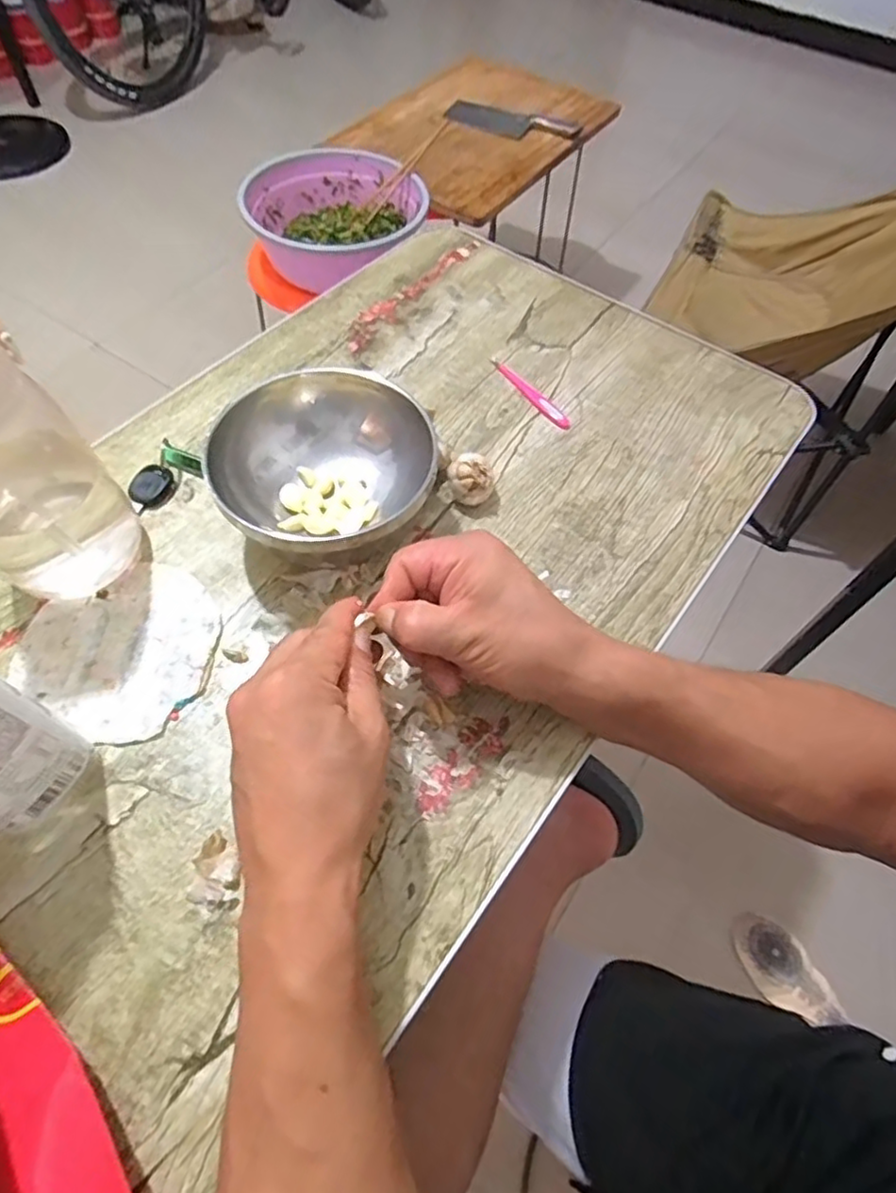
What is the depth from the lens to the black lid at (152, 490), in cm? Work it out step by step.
Opposite edges: (132, 502), (172, 471)
Actual size across the line of sight ≈ 3.6 cm
Apparent size = √((172 − 132)² + (502 − 471)²) = 51 px
Focal length ≈ 650 px
Depth = focal length × actual size ÷ apparent size = 650 × 3.6 ÷ 51 = 45.9 cm
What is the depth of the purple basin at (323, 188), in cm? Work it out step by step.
Opposite edges: (274, 269), (418, 175)
Actual size across the line of sight ≈ 28.4 cm
Apparent size = √((418 − 274)² + (269 − 175)²) = 172 px
Depth = focal length × actual size ÷ apparent size = 650 × 28.4 ÷ 172 = 107.3 cm
